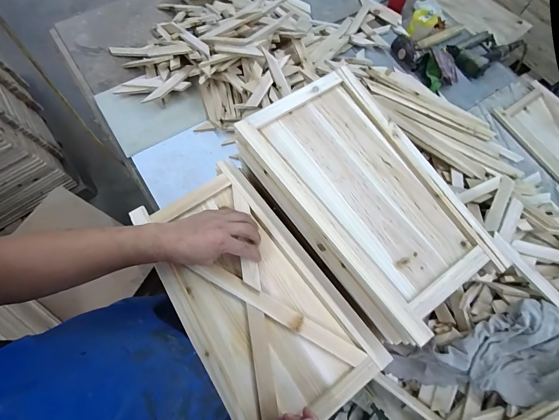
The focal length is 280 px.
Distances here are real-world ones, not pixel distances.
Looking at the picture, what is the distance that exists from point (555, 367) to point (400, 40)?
93.4cm

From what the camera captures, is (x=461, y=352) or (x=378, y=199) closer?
(x=378, y=199)

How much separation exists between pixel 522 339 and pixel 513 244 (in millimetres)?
188

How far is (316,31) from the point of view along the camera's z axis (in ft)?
2.96

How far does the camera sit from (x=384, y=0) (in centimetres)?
102.0

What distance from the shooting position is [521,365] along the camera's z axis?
561 millimetres

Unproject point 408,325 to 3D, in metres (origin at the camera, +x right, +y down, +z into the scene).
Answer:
(0.186, 0.167, 0.406)

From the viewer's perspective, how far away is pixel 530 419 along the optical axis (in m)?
0.51

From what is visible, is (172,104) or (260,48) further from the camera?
(172,104)

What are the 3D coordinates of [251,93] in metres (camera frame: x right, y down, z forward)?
(-0.075, -0.308, 0.748)

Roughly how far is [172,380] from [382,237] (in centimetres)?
35.3

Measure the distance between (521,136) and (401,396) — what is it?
0.82 m

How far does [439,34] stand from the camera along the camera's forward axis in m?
0.94

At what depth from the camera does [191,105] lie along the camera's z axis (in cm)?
86.0

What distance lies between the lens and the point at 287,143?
50.0 cm

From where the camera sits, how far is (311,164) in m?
0.49

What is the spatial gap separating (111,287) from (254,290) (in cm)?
67.6

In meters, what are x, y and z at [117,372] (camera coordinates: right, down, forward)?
(-0.162, 0.163, 0.283)

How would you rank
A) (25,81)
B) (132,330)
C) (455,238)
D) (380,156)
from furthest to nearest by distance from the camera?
(25,81) > (380,156) > (455,238) > (132,330)

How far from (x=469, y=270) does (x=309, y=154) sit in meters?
0.31

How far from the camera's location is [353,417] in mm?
621

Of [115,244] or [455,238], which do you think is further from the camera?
[455,238]

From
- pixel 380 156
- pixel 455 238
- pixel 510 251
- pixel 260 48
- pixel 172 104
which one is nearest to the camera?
pixel 455 238
